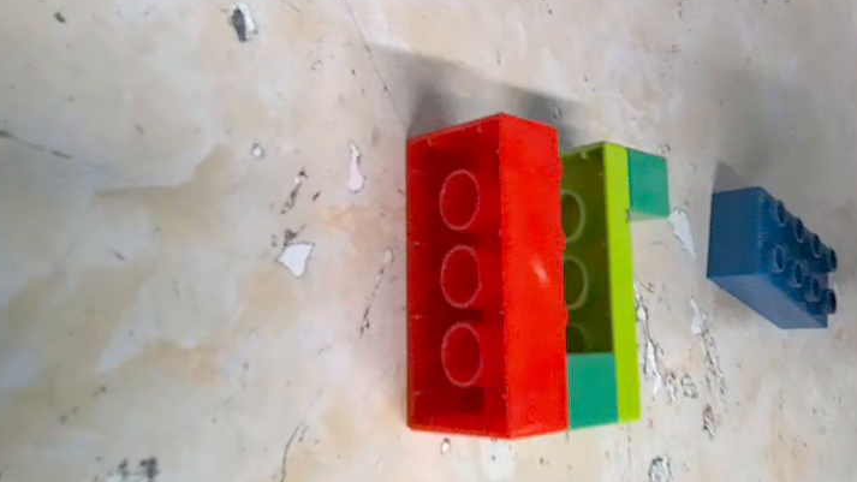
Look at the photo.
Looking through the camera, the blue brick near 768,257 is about 28.2 centimetres away.
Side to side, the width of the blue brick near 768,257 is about 3.5 centimetres.
